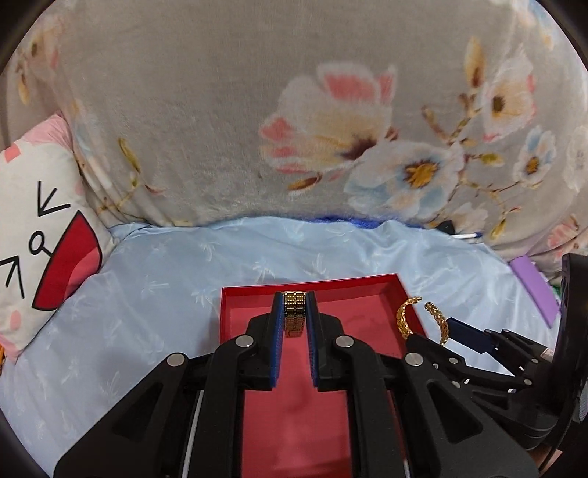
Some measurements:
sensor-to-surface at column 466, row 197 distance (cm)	36.1
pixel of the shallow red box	column 367, row 290
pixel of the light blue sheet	column 165, row 276
